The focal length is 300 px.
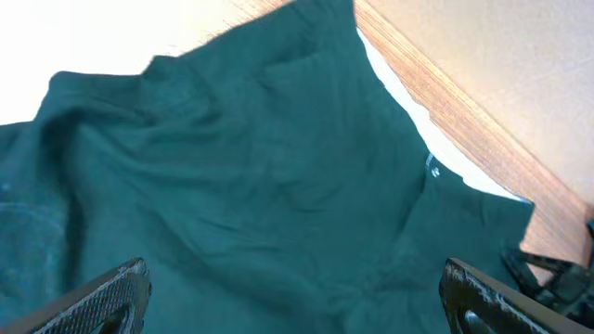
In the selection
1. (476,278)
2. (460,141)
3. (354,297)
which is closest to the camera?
(476,278)

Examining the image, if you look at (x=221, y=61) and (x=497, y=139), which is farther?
(x=497, y=139)

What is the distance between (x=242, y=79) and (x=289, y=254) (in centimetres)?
17.4

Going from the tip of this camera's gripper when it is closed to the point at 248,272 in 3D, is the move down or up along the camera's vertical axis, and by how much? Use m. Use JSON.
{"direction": "down", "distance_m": 0.057}

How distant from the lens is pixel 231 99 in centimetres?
28.3

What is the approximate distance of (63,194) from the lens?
0.700 ft

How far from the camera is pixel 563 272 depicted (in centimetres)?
34.0

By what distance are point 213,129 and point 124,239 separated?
4.47 inches

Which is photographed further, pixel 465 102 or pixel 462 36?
pixel 465 102

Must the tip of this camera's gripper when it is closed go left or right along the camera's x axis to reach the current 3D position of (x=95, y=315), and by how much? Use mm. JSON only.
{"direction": "left", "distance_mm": 47}

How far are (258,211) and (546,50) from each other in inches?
16.09

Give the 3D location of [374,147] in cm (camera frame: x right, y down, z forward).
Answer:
(9.0, -2.4, 35.4)

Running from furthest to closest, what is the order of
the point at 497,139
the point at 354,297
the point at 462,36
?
the point at 497,139, the point at 462,36, the point at 354,297

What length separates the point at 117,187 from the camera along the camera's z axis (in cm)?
23.0

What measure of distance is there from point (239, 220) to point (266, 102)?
0.118 metres

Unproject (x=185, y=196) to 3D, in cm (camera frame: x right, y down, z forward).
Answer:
(-9.4, 2.4, 25.1)

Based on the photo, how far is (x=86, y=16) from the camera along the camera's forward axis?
0.819 ft

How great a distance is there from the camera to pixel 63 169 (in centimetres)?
21.7

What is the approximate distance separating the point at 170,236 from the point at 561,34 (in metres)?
0.480

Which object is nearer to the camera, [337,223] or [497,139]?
[337,223]

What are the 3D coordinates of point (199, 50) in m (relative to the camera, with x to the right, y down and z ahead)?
(-0.093, -0.111, 0.284)

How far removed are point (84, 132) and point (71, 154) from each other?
0.75 inches

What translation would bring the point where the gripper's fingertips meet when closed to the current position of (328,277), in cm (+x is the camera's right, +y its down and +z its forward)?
(3.1, 7.4, 20.0)

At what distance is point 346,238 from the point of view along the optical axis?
315 millimetres

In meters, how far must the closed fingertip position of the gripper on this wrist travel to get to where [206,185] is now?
0.183

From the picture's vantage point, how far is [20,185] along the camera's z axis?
203mm

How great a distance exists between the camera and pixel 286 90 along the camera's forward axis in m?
0.313
